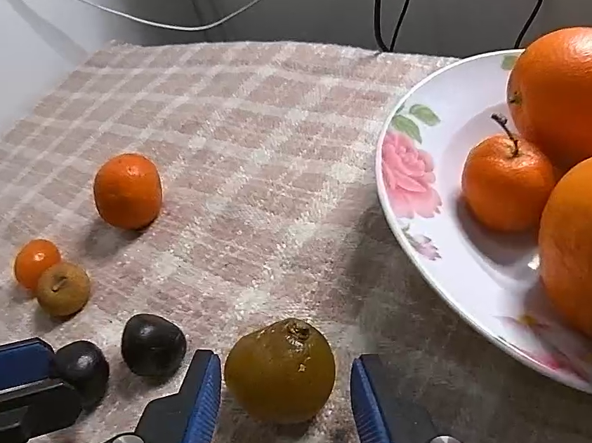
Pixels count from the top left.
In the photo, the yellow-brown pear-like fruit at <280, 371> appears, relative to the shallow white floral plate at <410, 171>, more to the left.
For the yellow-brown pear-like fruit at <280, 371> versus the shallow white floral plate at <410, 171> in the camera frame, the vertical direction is down.
